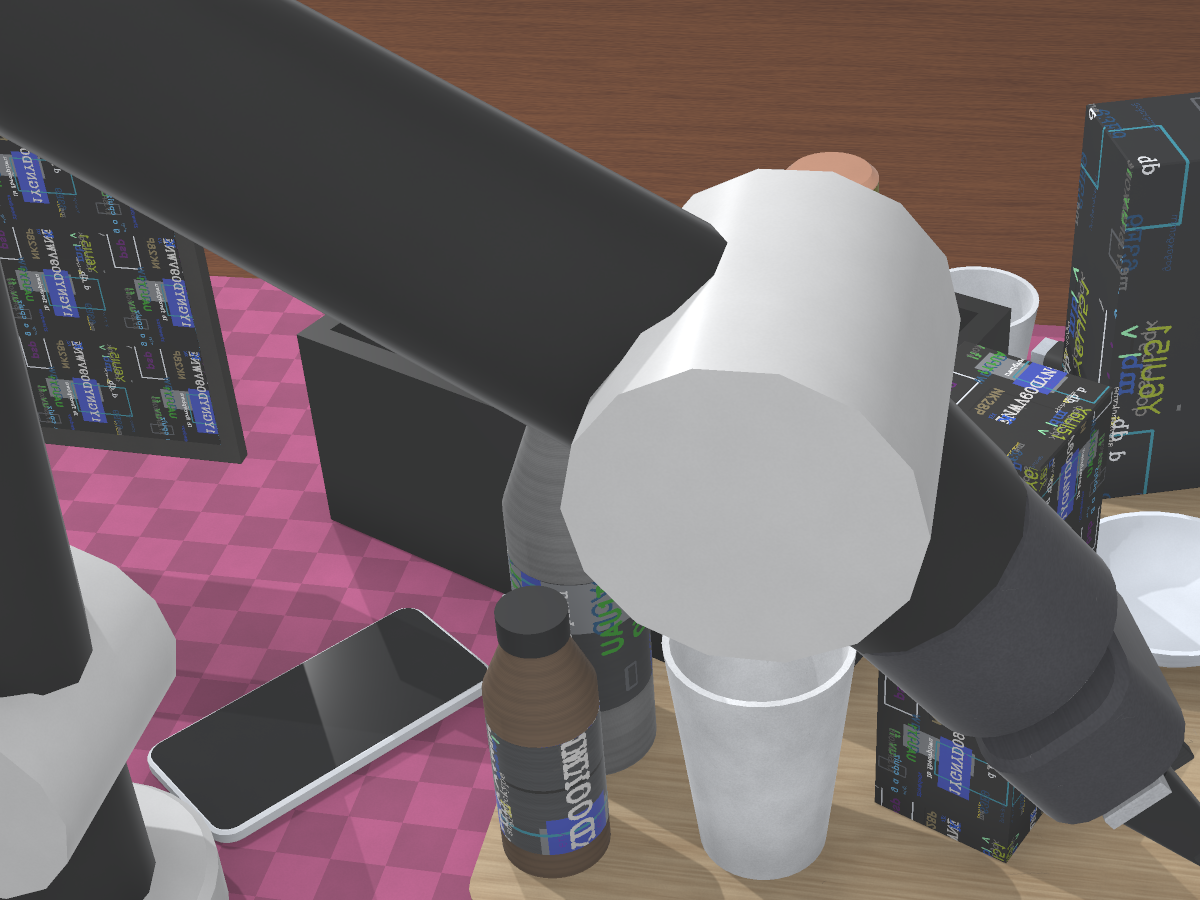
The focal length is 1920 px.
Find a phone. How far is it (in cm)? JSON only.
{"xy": [317, 723], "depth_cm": 90.8}
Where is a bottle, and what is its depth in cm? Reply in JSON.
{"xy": [545, 738], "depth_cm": 78.1}
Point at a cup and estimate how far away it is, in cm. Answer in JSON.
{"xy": [760, 753], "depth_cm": 76.5}
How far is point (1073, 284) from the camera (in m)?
1.012
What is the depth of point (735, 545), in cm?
48.9
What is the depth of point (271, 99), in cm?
49.8
